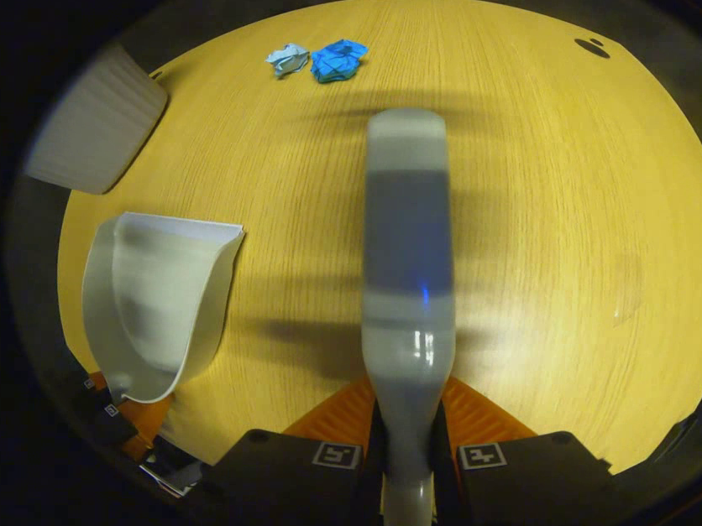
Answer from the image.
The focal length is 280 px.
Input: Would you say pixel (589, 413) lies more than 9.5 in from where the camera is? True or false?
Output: False.
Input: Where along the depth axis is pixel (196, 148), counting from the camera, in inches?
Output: Looks like 8.0 in.
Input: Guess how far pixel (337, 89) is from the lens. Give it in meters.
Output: It's roughly 0.172 m from the lens.
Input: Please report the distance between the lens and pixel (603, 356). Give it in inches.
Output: Maybe 4.2 in.
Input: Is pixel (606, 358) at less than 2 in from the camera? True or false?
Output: False.
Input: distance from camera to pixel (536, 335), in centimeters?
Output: 12.4 cm or so.
